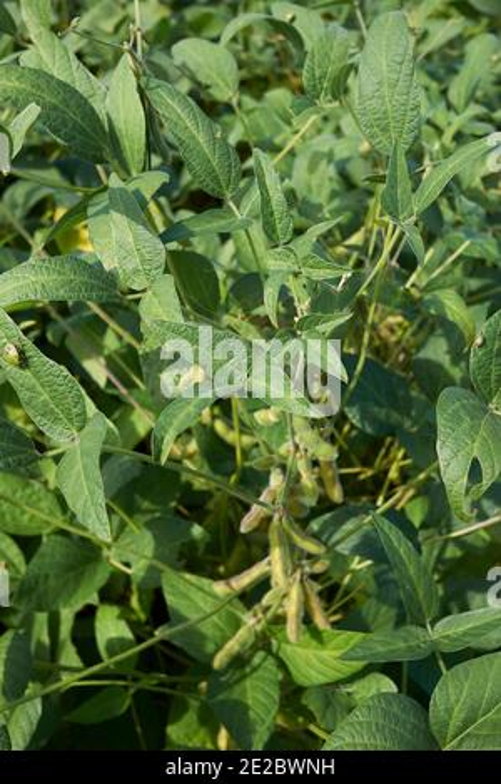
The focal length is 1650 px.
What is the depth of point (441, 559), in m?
1.171
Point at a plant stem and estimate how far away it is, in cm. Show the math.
Pixel: (296, 139)
Edge pixels: (274, 162), (316, 114)
Size in pixels = sqrt((316 - 274)**2 + (162 - 114)**2) = 64 px
Actual size ~ 4.5 cm
Depth = focal length * actual size / size in pixels = 1650 * 4.5 / 64 = 116.0 cm
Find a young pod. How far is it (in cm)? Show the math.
Pixel: (294, 609)
Edge pixels: (293, 641), (298, 570)
Size in pixels = sqrt((298 - 293)**2 + (641 - 570)**2) = 71 px
Actual size ~ 4.4 cm
Depth = focal length * actual size / size in pixels = 1650 * 4.4 / 71 = 102.3 cm
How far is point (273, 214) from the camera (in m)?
0.965
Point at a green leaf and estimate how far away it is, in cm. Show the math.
Pixel: (388, 86)
Edge pixels: (388, 14), (389, 154)
Size in pixels = sqrt((389 - 388)**2 + (154 - 14)**2) = 140 px
Actual size ~ 8.4 cm
Depth = focal length * actual size / size in pixels = 1650 * 8.4 / 140 = 99.0 cm
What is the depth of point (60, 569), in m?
1.134
